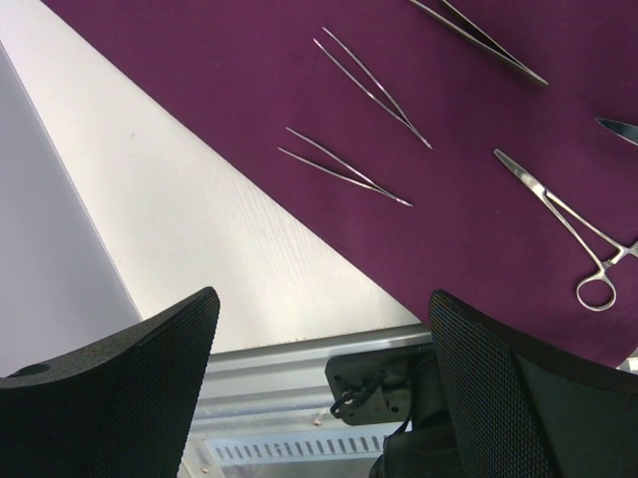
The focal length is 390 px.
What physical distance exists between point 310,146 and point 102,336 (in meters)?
0.283

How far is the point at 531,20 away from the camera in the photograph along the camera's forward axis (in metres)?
0.220

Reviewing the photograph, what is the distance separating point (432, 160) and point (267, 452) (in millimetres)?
323

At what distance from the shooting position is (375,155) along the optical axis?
0.867ft

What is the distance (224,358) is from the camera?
1.175 feet

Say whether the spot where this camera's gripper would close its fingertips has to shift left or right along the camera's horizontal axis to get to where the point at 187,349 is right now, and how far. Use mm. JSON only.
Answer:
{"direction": "left", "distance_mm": 40}

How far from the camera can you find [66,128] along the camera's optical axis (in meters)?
0.300

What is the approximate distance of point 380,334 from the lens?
319mm

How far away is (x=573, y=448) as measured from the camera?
0.205ft

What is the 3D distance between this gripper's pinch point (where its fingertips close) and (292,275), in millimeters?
165

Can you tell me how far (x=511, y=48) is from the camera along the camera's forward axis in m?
0.227

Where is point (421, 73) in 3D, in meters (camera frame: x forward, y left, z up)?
(0.240, -0.059, 0.105)

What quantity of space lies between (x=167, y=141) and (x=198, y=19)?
87 millimetres

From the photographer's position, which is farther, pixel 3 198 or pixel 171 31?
pixel 3 198

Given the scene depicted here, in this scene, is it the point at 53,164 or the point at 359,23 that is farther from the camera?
the point at 53,164

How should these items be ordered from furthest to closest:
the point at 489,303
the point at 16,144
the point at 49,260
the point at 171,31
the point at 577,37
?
1. the point at 49,260
2. the point at 16,144
3. the point at 489,303
4. the point at 171,31
5. the point at 577,37

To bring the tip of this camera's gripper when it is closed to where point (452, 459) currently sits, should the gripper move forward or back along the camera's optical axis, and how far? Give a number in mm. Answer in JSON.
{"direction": "forward", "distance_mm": 50}

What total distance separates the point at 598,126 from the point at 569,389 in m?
0.232

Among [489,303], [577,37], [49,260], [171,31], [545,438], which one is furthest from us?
[49,260]

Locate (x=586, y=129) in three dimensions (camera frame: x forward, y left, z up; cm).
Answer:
(23.5, -16.0, 6.9)

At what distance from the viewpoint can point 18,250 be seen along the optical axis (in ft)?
1.038

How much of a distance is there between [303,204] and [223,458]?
29.6cm

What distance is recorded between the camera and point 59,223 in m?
0.336

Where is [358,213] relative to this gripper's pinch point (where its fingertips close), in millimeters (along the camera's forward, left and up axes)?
(133, -25, 41)

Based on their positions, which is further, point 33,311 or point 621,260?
point 33,311

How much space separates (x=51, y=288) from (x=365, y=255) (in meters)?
0.274

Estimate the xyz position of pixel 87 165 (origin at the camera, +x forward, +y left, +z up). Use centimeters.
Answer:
(30.9, 19.1, 6.1)
